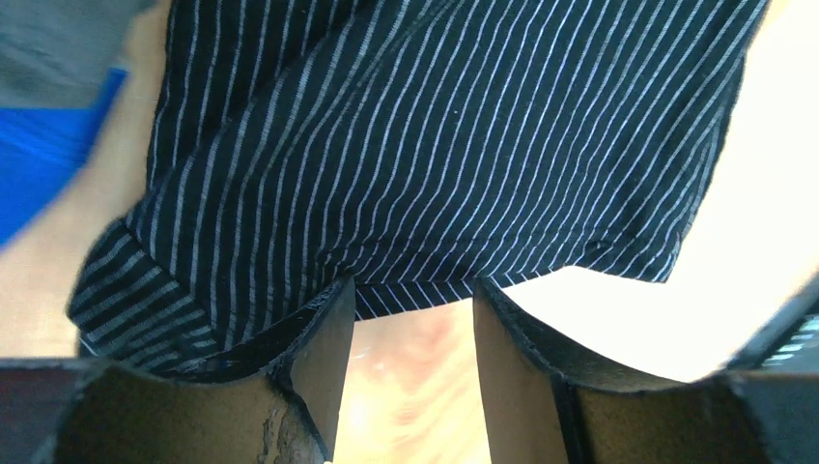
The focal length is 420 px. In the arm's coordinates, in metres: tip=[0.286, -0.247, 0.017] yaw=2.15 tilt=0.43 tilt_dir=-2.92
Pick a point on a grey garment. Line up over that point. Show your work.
Grey garment: pixel (61, 34)
Spot straight below the gripper: (410, 274)
Offset right in the picture: about -0.065 m
Offset up in the picture: about 0.081 m
Picture right, in the arm's axes = (cos(yaw), sin(yaw)) = (cos(2.15), sin(2.15)) = (-0.547, 0.837)
Picture up, in the arm's axes = (-sin(yaw), cos(yaw)) = (-0.837, -0.547)
Move = offset right * picture right + offset up * picture up = -0.065 * (-0.547, 0.837) + 0.081 * (-0.837, -0.547) = (-0.032, -0.099) m
Target = tip + move = (0.286, -0.247) + (-0.032, -0.099) = (0.254, -0.346) m
Distance to move = sqrt((-0.032)^2 + (-0.099)^2) = 0.104 m
Already lined up (within 0.02 m)? 0.104 >= 0.02, so no
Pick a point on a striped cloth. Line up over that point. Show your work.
Striped cloth: pixel (413, 145)
Spot straight below the gripper: (410, 274)
Offset right in the picture: about 0.001 m
Offset up in the picture: about 0.049 m
Picture right, in the arm's axes = (cos(yaw), sin(yaw)) = (cos(2.15), sin(2.15)) = (-0.547, 0.837)
Picture up, in the arm's axes = (-sin(yaw), cos(yaw)) = (-0.837, -0.547)
Move = offset right * picture right + offset up * picture up = 0.001 * (-0.547, 0.837) + 0.049 * (-0.837, -0.547) = (-0.042, -0.026) m
Target = tip + move = (0.286, -0.247) + (-0.042, -0.026) = (0.244, -0.273) m
Distance to move = sqrt((-0.042)^2 + (-0.026)^2) = 0.049 m
Already lined up (within 0.02 m)? 0.049 >= 0.02, so no
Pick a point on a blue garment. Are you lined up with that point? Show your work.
Blue garment: pixel (46, 135)
Spot straight below the gripper: (410, 274)
Offset right in the picture: about -0.093 m
Offset up in the picture: about 0.057 m
Picture right, in the arm's axes = (cos(yaw), sin(yaw)) = (cos(2.15), sin(2.15)) = (-0.547, 0.837)
Picture up, in the arm's axes = (-sin(yaw), cos(yaw)) = (-0.837, -0.547)
Move = offset right * picture right + offset up * picture up = -0.093 * (-0.547, 0.837) + 0.057 * (-0.837, -0.547) = (0.003, -0.109) m
Target = tip + move = (0.286, -0.247) + (0.003, -0.109) = (0.289, -0.356) m
Distance to move = sqrt(0.003^2 + (-0.109)^2) = 0.109 m
Lined up (within 0.02 m)? 0.109 >= 0.02, so no
